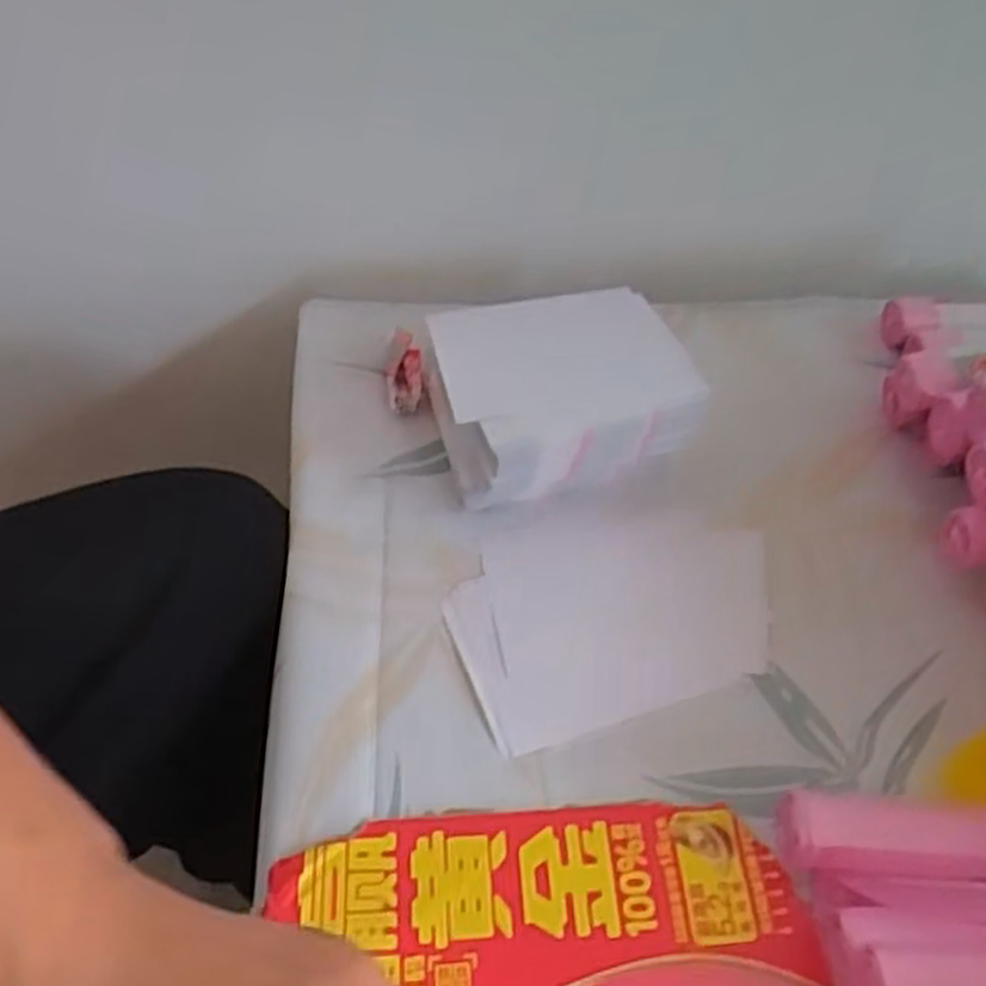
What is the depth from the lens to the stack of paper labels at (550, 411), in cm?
47.5
